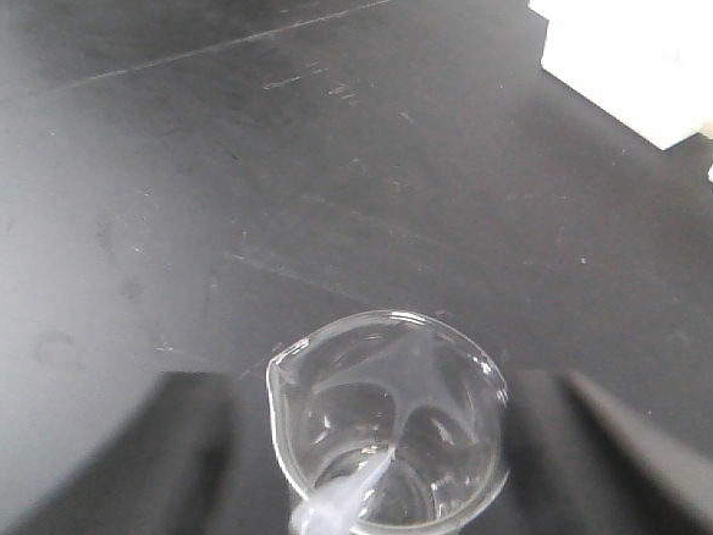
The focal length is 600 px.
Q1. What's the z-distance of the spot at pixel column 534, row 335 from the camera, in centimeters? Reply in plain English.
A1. The spot at pixel column 534, row 335 sits 34.5 cm from the camera.

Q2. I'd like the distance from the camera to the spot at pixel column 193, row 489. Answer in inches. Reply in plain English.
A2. From where the picture was taken, the spot at pixel column 193, row 489 is about 3.4 in away.

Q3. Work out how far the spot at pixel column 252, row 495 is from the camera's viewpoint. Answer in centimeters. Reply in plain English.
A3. Along the camera's viewing axis, the spot at pixel column 252, row 495 is 27.7 cm out.

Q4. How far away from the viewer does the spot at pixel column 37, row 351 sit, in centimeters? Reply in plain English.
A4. Along the camera's viewing axis, the spot at pixel column 37, row 351 is 31.8 cm out.

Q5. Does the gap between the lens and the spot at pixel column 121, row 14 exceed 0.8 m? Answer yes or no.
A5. no

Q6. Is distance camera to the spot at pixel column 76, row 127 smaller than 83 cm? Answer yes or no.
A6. yes

